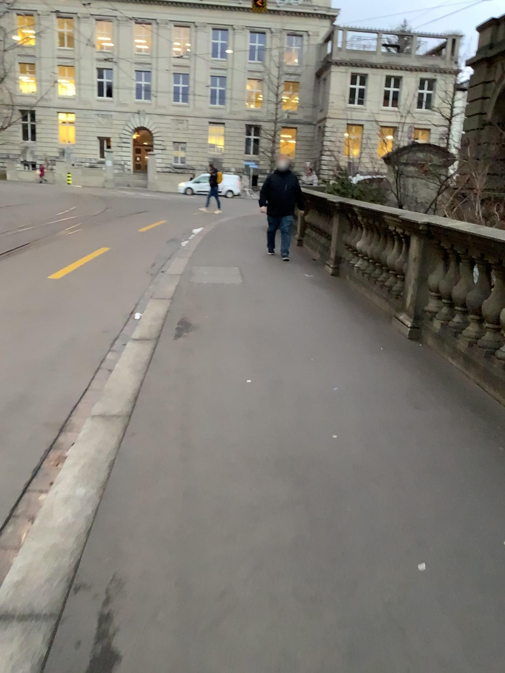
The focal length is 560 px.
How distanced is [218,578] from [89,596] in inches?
17.8

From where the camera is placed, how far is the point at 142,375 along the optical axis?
13.0 ft

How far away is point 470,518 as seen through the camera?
2408mm

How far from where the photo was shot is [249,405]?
349 centimetres

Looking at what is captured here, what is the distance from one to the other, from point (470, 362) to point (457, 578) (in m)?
2.20

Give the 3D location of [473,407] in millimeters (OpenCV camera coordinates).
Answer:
(1415, 500, 3545)

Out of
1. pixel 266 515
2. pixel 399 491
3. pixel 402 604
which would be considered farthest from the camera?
pixel 399 491

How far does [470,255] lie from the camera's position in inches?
165

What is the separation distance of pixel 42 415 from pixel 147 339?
1449mm

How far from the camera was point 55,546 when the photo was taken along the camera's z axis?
2182 millimetres

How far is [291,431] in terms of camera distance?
10.3 feet

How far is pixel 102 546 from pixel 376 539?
3.59ft

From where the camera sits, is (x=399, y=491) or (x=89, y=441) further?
(x=89, y=441)

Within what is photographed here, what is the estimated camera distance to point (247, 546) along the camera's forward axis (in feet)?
7.21

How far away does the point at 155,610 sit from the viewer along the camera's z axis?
1.86 meters

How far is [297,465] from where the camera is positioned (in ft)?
9.19

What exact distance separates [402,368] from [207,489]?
7.02ft

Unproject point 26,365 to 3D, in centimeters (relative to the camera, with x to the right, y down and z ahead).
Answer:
(-175, 28, 432)

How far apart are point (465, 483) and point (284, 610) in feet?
4.02

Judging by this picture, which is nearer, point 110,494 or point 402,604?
point 402,604

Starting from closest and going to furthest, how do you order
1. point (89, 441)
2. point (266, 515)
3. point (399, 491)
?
1. point (266, 515)
2. point (399, 491)
3. point (89, 441)

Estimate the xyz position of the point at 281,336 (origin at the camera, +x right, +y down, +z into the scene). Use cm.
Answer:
(26, 7, 489)
